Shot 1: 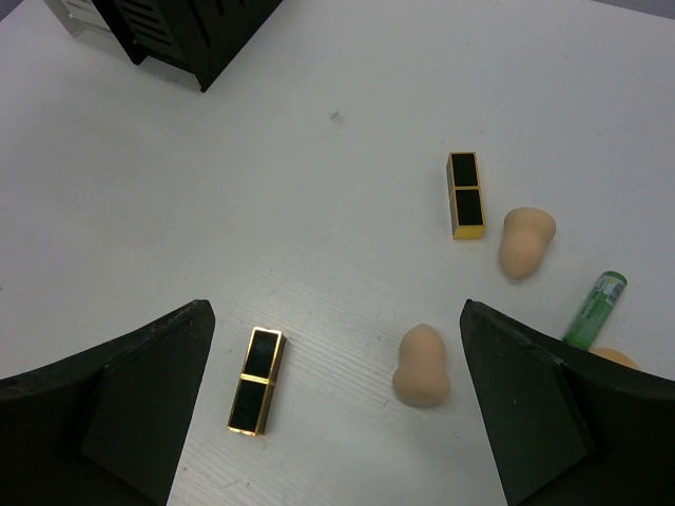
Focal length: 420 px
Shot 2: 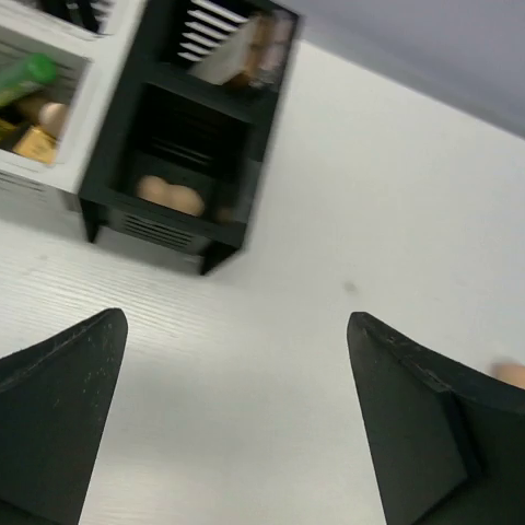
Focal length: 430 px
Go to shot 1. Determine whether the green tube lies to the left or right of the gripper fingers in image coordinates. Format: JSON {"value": "right"}
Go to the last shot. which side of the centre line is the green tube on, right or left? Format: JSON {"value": "left"}
